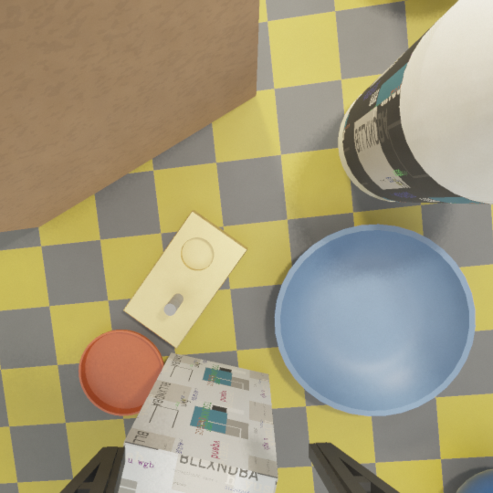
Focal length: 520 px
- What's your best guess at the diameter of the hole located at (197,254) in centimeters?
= 2
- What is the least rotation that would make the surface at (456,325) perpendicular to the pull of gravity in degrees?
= 55
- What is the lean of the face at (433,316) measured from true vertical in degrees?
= 55
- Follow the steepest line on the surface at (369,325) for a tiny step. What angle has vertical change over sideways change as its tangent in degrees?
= 0
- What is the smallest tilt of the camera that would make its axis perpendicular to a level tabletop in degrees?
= 5
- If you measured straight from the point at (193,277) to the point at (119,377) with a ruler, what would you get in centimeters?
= 8
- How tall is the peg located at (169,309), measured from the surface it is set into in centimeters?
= 3
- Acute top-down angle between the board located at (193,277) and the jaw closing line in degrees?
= 55
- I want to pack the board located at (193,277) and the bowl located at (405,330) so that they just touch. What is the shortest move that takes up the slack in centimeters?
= 3
